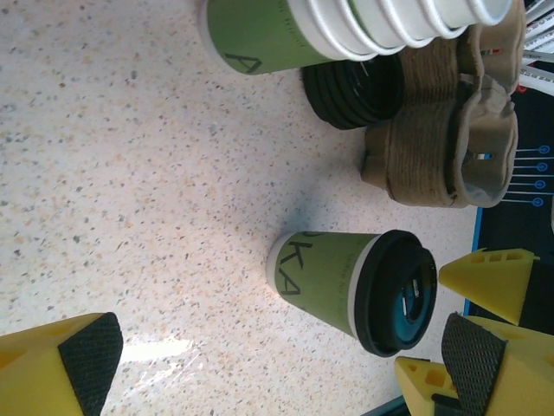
**Question:** Suppose a check flags an error unless the black lid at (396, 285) sits right of the gripper from the camera's view. Would the check pass?
**Answer:** yes

**Question:** If someone wants the gripper to touch the green paper cup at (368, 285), which way, right or left, should they move it in the camera's view?
**Answer:** right

**Question:** If the camera wanted to lean toward the green paper cup, which way would it lean, left or right?
**Answer:** right

**Question:** Sliding the camera sideways to centre the black lid, which way should it move, right or left?
**Answer:** right

